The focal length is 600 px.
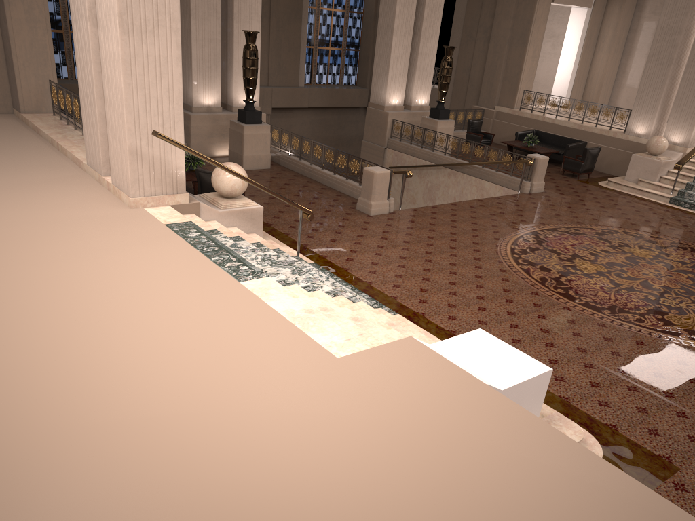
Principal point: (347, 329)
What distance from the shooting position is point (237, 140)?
13261 millimetres

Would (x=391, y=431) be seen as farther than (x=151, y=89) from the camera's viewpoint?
No

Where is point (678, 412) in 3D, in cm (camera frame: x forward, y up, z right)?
(614, -85, 340)

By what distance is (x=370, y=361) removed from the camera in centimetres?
456

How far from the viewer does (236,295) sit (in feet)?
17.6

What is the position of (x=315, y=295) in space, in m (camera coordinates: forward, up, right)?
(6.16, 0.35, -0.32)

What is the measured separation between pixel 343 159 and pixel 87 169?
18.0ft

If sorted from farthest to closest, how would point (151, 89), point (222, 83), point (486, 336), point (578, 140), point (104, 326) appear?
point (578, 140)
point (222, 83)
point (151, 89)
point (486, 336)
point (104, 326)

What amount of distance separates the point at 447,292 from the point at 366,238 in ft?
7.35

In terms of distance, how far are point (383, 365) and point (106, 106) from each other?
508 cm

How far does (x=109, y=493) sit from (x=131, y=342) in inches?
62.8

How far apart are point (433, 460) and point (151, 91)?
5.48 m

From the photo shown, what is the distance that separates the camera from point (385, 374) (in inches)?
174

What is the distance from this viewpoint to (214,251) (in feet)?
20.5

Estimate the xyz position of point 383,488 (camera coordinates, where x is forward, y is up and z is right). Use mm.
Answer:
(3340, -892, 199)

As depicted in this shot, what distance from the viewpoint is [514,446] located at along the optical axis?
3.79m

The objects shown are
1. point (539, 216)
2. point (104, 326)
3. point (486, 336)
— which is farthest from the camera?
point (539, 216)

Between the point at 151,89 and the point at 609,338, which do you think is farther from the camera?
the point at 609,338

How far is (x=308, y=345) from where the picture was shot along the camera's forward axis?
4683 millimetres

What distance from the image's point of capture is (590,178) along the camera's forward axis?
16.1 meters

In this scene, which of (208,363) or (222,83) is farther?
(222,83)

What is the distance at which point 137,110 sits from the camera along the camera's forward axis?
6.80m

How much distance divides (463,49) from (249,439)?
20.1 m
